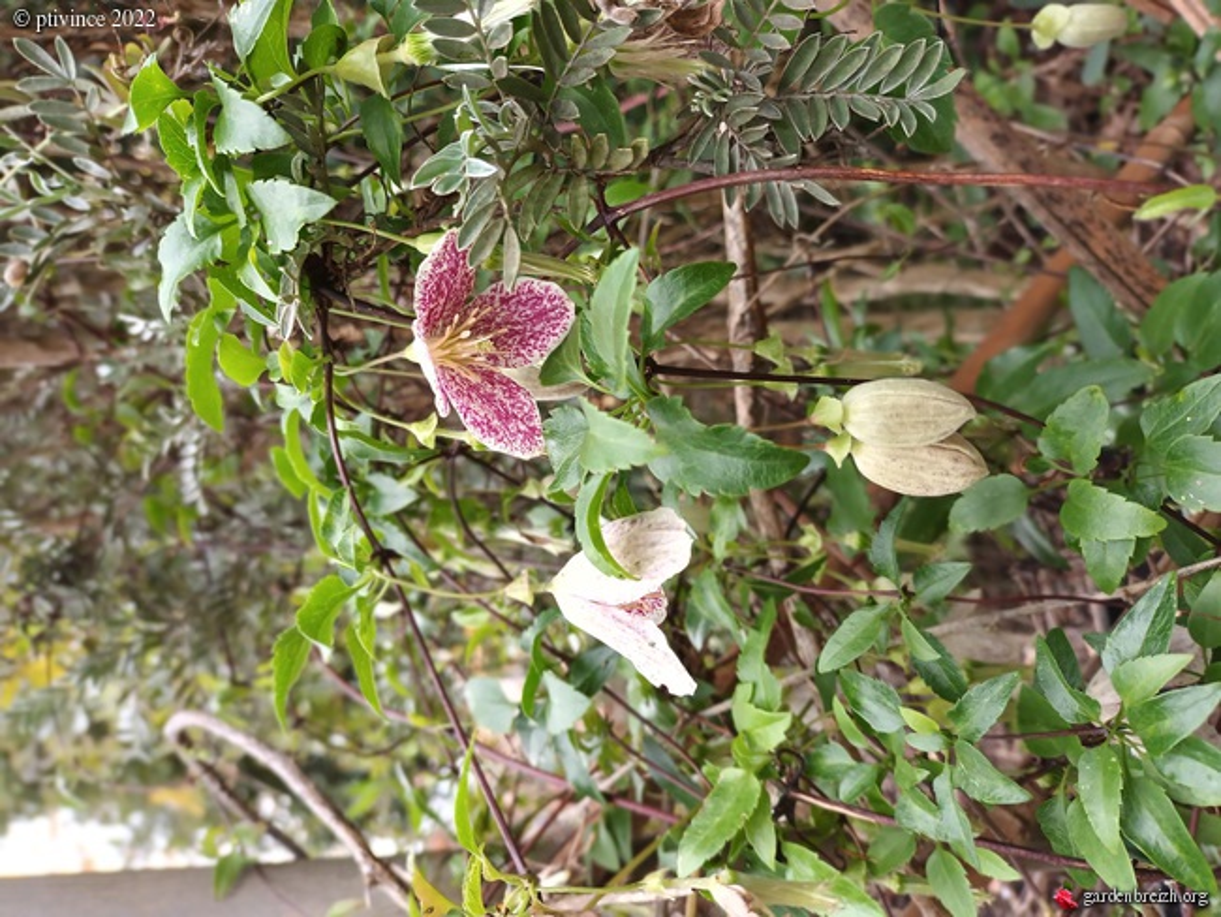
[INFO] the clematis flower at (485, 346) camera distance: 377 mm.
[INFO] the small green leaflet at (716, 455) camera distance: 351 mm.
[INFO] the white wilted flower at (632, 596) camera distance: 377 mm.
